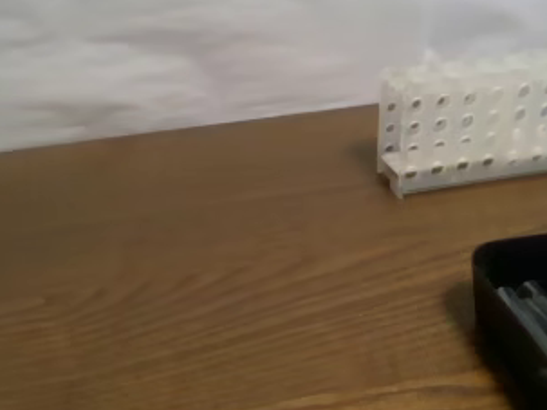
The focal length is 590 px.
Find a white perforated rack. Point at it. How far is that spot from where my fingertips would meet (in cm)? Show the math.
Where the fingertips would meet: pixel (234, 404), depth ≈ 9.7 cm
White perforated rack: pixel (493, 118), depth ≈ 46.6 cm
Forward = object depth - fingertip depth = 46.6 - 9.7 = 36.9 cm
Right of the fingertips ≈ 20.8 cm
Down from the fingertips ≈ -9.2 cm
Straight-line distance = √(forward² + right² + down²) = √(36.9² + 20.8² + (-9.2)²) = 43.3 cm
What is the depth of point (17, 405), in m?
0.32
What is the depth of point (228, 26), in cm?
59.0
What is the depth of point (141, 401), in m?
0.32
